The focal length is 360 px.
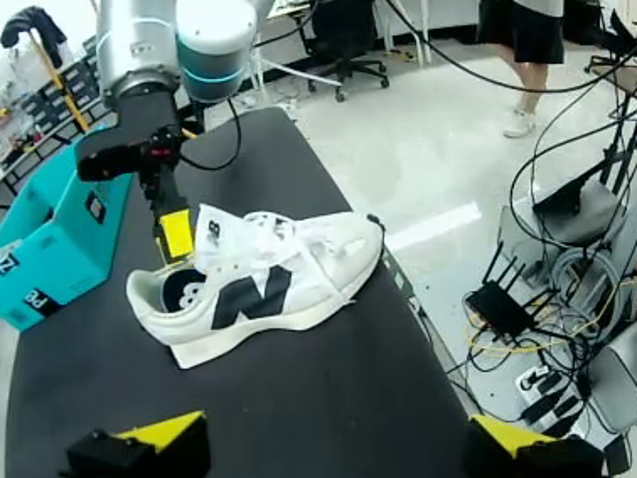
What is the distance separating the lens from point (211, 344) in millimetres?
376

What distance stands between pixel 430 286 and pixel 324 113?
1.73 metres

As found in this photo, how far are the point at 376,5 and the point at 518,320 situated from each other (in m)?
3.12

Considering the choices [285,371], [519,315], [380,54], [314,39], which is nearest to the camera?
[285,371]

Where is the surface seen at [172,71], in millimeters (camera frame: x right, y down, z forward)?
(-158, -189, 336)

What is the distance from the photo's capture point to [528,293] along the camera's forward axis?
3.249 feet

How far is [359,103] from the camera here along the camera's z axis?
2455mm

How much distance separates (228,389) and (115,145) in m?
0.28

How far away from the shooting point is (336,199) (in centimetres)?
51.8

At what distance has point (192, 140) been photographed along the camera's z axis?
82.8cm

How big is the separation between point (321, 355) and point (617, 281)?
2.862 ft

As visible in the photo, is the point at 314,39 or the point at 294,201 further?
the point at 314,39

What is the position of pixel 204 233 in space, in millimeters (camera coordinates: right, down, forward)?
(-104, -8, 315)

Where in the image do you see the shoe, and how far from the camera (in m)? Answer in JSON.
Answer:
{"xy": [258, 288], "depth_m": 0.354}

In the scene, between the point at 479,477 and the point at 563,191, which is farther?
the point at 563,191

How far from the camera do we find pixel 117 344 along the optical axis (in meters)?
0.44

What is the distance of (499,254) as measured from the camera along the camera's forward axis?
102.4 centimetres

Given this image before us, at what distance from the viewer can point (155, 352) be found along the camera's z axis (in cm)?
41.0
